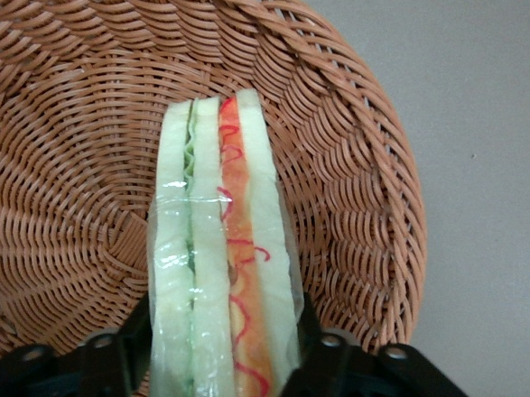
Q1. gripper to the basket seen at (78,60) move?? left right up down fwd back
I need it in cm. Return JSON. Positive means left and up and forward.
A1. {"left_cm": 8.5, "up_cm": 12.0, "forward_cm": 4.7}

